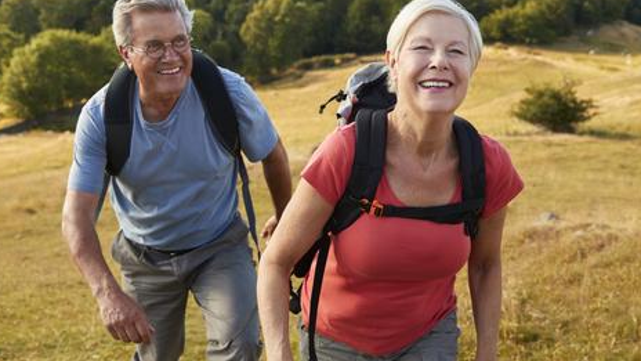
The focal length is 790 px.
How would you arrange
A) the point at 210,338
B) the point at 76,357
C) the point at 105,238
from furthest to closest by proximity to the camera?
1. the point at 105,238
2. the point at 76,357
3. the point at 210,338

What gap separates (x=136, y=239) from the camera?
5.31 metres

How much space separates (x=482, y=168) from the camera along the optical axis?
3.35 m

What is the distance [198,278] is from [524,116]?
34.6 meters

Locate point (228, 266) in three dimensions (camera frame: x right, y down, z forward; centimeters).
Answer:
(-60, 56, 514)

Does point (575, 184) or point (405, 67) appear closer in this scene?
point (405, 67)

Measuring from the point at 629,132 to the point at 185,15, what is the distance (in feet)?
109

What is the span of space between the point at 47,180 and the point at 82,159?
100 ft

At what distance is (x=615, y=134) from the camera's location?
34.4 metres

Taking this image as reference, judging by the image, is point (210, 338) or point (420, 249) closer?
point (420, 249)

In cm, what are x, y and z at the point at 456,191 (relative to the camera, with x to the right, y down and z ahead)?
(58, 5, 338)

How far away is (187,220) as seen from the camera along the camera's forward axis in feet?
16.9

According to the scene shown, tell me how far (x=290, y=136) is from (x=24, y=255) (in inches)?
1039

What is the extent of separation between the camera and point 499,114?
47014 millimetres

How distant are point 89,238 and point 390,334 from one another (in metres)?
1.96

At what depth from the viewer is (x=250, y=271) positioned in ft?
17.2

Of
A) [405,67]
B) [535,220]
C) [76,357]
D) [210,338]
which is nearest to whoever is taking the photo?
[405,67]

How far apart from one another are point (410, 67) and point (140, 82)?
2.28 meters

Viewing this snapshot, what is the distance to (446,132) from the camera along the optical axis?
3355mm

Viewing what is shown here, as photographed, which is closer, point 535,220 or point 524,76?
point 535,220

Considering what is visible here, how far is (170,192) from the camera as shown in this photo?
16.5 feet

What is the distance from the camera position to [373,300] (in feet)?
11.4

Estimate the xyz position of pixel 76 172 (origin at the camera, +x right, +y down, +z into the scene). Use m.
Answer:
(-1.45, -0.05, 4.69)
